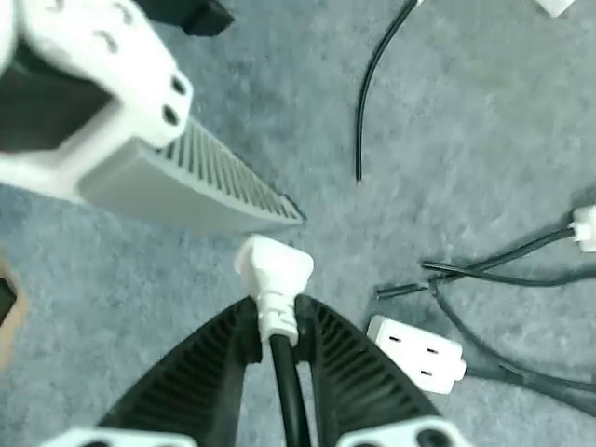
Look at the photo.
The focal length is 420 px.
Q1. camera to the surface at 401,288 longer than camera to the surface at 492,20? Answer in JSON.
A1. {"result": false}

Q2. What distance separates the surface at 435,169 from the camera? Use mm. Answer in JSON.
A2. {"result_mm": 254}

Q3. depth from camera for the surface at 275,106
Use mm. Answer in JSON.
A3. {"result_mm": 242}

